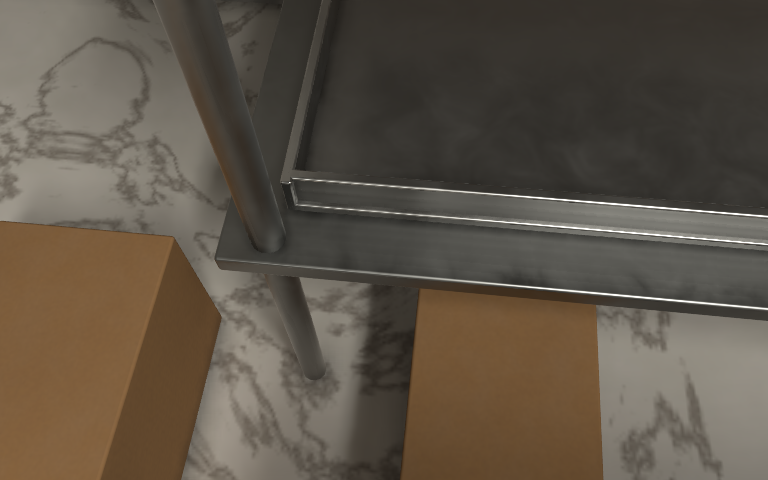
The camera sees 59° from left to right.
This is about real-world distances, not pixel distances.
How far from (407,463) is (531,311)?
0.237m

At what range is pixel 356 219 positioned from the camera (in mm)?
679

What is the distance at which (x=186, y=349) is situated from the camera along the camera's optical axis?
3.021 feet

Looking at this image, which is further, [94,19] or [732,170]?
[94,19]

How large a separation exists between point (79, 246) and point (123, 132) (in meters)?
0.481

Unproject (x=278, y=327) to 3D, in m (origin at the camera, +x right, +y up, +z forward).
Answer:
(-0.166, -0.138, 1.058)

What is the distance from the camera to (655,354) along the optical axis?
3.352ft

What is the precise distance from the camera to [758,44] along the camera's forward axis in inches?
29.90

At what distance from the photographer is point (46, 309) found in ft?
2.617

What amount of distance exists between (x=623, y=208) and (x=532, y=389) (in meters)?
0.261

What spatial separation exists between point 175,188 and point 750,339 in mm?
977

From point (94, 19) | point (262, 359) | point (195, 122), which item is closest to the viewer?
point (262, 359)

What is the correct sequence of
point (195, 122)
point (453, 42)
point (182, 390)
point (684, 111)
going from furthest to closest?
point (195, 122)
point (182, 390)
point (453, 42)
point (684, 111)

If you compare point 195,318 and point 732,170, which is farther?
point 195,318

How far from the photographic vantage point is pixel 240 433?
0.978 meters

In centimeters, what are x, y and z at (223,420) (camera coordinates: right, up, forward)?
(-23.6, -26.5, 98.8)

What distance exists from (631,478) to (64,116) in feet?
3.813

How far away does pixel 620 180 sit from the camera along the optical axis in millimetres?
674

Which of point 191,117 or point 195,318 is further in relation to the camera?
point 191,117

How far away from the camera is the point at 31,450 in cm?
71.7

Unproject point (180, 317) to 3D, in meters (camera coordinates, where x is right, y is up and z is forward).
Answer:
(-0.269, -0.102, 0.888)

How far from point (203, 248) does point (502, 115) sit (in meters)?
0.615

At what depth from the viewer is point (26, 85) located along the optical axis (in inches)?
52.08
